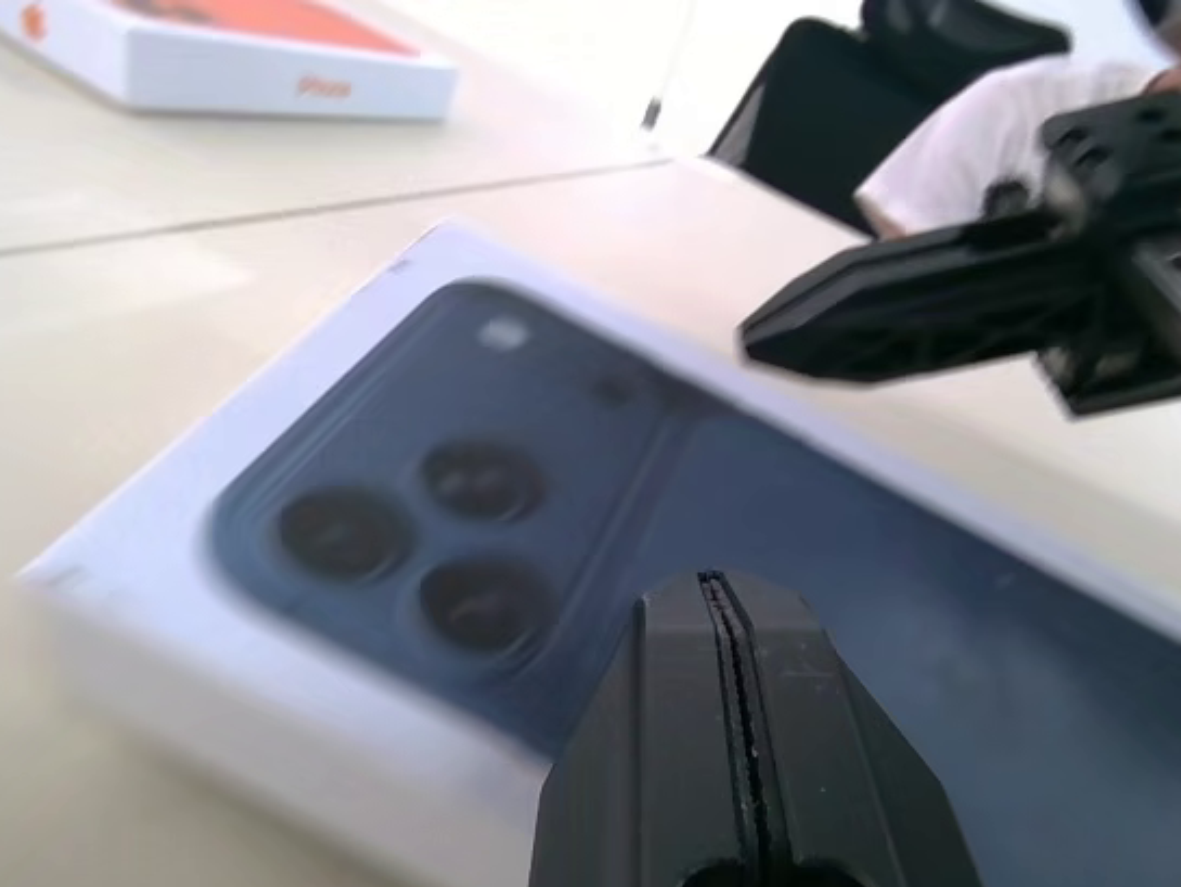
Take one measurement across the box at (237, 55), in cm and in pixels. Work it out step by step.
Actual span ≈ 18.5 cm
Edges: (32, 51), (448, 61)
Apparent span = √((448 - 32)² + (61 - 51)²) = 416 px
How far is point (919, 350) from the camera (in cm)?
18.8
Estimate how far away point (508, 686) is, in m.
0.11
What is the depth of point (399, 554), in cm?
11.5
